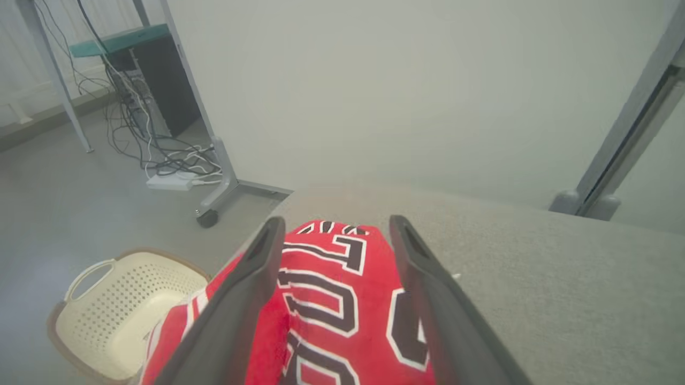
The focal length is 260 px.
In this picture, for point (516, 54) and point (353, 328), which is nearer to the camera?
point (353, 328)

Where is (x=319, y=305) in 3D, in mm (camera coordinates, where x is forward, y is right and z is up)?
(124, -11, -48)

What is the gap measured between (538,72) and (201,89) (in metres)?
0.817

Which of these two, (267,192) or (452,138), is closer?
(452,138)

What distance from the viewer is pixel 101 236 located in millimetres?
894

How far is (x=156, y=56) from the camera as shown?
1286 millimetres

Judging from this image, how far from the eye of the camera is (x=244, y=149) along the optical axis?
33.06 inches

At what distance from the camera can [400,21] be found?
0.472 metres

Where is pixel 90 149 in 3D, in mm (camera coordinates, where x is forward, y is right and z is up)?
(1439, -1444, 307)

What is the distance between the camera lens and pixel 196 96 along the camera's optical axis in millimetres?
776

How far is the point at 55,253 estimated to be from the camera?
840 mm

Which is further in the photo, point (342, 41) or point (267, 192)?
point (267, 192)

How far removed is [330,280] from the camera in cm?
13.2

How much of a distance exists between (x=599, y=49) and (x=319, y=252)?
21.71 inches

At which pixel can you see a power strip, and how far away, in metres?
(168,181), 1.122 metres

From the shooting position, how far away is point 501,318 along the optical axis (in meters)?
0.209

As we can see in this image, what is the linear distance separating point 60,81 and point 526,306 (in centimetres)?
201.7

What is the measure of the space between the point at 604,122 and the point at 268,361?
632 millimetres

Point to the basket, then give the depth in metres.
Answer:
(123, 299), 0.619 metres

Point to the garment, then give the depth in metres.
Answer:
(331, 299), 0.125 metres
